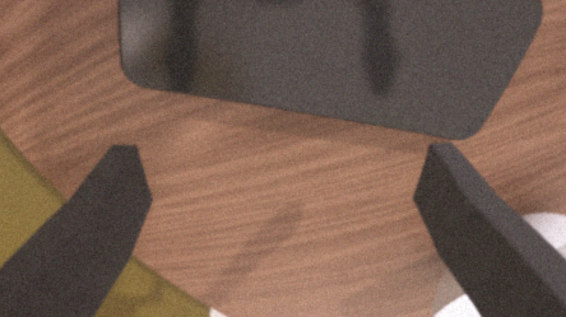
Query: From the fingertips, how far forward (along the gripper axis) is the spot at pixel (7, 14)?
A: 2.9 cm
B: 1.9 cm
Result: A
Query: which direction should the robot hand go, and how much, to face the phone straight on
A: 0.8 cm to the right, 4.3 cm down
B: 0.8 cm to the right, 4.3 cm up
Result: B
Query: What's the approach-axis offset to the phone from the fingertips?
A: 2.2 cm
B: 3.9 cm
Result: A
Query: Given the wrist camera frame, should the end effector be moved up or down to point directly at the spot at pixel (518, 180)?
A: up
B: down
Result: B
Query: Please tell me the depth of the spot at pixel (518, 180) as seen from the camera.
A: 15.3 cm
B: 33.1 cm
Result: A
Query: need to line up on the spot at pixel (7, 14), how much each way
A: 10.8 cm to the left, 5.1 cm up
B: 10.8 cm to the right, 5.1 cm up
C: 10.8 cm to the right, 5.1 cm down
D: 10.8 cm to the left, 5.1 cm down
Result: A
